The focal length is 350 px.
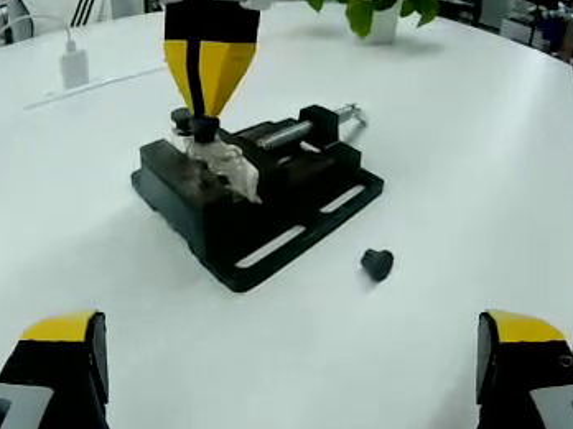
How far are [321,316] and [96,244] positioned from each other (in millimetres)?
144

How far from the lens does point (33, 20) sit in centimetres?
70.3

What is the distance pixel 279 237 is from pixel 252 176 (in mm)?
46

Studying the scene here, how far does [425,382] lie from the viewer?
14.7 cm

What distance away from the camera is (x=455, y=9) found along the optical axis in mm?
1557

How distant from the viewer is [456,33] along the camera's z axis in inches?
43.92

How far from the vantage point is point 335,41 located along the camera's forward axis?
2.224ft

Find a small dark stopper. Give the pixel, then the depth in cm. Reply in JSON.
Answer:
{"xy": [195, 127], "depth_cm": 19.2}

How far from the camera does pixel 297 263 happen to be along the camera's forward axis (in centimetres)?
20.4

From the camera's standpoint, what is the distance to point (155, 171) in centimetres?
19.9

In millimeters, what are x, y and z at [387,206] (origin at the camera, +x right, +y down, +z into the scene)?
(75, -5, 253)

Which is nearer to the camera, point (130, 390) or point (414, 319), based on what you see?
point (130, 390)

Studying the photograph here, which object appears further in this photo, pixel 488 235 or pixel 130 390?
pixel 488 235

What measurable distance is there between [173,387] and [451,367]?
13.5 centimetres

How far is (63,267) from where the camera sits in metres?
0.18

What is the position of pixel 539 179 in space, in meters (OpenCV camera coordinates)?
(0.271, -0.028, 0.302)

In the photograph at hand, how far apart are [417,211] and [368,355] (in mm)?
130
